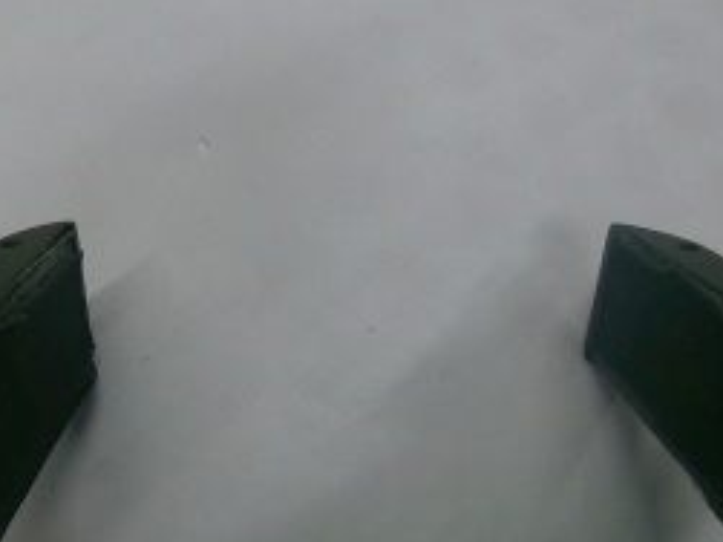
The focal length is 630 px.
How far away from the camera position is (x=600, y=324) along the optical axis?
96 millimetres

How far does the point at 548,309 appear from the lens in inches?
4.22

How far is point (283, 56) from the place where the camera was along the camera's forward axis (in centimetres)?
12.4

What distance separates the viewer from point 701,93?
130 mm

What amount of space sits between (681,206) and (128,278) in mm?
99

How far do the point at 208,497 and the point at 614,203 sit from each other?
8.6 centimetres

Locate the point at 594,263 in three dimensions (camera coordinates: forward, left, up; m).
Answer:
(0.112, -0.040, 0.001)

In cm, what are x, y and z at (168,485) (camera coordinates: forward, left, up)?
(8.9, 2.8, -3.1)

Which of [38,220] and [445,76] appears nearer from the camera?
[38,220]

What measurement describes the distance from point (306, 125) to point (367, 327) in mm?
42

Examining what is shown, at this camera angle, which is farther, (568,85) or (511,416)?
(568,85)

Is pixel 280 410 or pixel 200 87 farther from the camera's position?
pixel 200 87

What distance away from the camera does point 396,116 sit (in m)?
0.121

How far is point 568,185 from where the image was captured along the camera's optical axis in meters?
0.118

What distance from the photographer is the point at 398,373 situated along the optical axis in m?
0.100

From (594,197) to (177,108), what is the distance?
7.9 centimetres

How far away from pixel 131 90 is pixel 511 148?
2.90 inches

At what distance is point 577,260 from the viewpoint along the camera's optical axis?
111 millimetres

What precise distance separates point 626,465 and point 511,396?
0.063 feet

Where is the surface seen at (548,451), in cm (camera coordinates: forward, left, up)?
(9.7, -2.8, -2.7)

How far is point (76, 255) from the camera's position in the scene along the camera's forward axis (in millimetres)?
82
